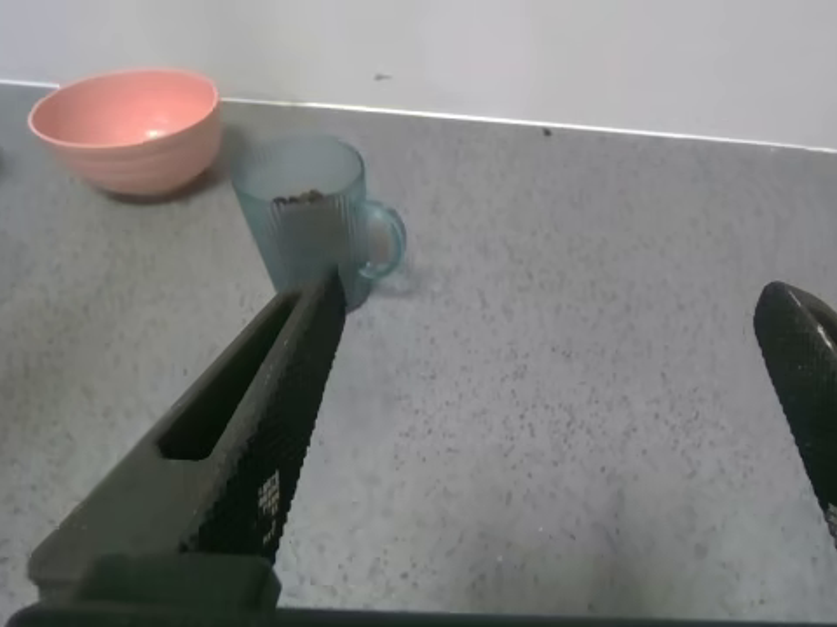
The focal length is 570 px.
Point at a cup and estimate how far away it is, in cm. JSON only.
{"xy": [306, 213], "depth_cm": 35.0}
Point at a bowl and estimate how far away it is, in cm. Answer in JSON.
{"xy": [124, 128], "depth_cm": 54.0}
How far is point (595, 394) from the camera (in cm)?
39.0
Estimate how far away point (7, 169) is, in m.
0.541
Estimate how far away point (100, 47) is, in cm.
62.9
